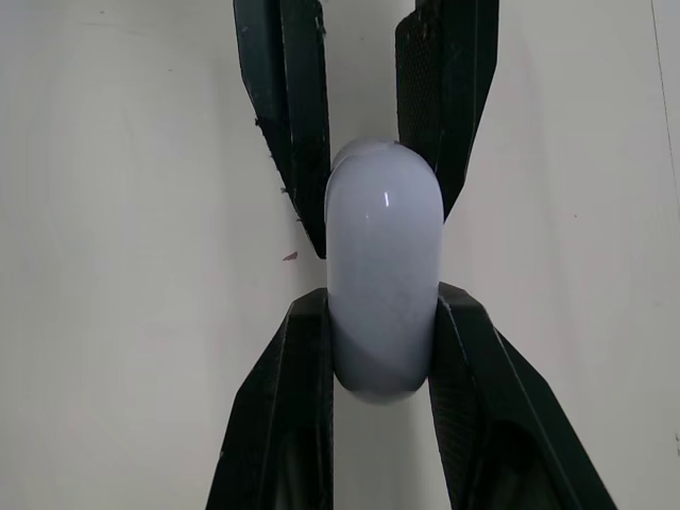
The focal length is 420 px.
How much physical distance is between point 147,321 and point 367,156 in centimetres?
13.1

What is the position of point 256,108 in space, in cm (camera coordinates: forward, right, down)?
(8.1, -1.7, -2.9)

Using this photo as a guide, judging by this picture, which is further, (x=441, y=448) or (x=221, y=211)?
(x=221, y=211)

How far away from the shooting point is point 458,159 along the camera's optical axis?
8.9cm

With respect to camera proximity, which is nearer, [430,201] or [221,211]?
[430,201]

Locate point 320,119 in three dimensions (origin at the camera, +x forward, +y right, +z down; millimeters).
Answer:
(82, -4, -27)

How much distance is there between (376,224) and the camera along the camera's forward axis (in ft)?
0.233

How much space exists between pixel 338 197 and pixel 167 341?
12.5 centimetres

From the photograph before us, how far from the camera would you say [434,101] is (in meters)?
0.088

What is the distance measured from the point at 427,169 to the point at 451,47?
27 mm

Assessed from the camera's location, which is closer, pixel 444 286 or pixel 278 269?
pixel 444 286

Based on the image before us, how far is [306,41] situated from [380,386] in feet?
0.218

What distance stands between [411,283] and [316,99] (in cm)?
4.0

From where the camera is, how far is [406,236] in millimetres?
72

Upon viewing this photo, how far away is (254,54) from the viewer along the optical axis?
0.078 m

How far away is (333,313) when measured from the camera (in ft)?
0.258

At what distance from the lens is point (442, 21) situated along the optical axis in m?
0.081

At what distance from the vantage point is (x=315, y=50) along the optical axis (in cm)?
7.9

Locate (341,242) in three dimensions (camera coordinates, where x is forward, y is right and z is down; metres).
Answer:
(0.074, 0.000, -0.002)

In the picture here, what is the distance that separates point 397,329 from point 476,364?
0.050 ft

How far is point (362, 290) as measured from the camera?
0.241 feet
